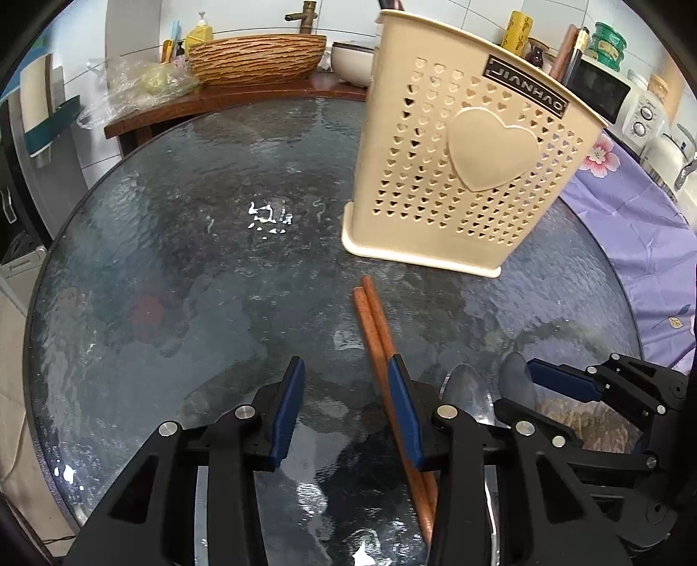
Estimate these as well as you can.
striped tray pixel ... No striped tray in view.
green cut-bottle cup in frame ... No.
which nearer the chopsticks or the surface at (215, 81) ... The chopsticks.
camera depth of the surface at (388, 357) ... 14.1 cm.
